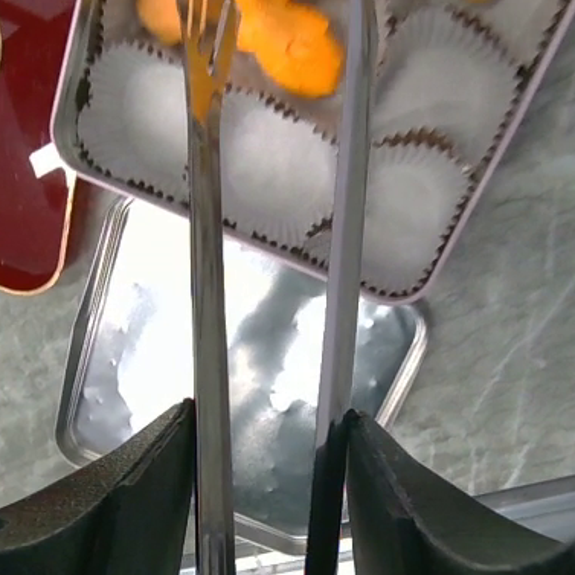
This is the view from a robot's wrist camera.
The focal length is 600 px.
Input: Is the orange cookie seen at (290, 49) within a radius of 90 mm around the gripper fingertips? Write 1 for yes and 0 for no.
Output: 0
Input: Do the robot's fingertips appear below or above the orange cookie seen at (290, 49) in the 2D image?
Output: below
